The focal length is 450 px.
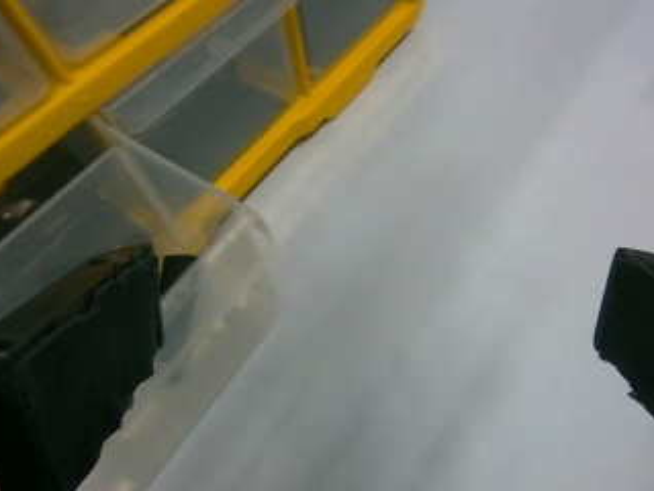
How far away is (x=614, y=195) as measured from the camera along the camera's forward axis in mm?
251

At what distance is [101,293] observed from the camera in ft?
0.23

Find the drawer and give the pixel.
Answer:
(158, 219)

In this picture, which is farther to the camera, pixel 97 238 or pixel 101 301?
pixel 97 238

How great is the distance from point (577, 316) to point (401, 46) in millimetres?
236

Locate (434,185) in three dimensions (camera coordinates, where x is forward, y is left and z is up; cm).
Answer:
(26.8, -6.5, 3.7)

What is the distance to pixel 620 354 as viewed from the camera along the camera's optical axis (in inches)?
3.23

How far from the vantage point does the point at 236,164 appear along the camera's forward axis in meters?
0.26

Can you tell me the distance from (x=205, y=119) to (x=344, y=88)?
4.40 inches

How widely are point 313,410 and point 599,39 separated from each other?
1.086 ft

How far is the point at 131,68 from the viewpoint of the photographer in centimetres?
17.6

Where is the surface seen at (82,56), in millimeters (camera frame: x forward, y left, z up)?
(164, 90, 70)

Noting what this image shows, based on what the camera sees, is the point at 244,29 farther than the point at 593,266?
No

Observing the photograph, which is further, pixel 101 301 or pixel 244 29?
pixel 244 29

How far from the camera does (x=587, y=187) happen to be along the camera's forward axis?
0.26m

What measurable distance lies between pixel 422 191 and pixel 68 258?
188 mm

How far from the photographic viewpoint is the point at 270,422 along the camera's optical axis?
205 mm

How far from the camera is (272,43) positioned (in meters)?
0.24
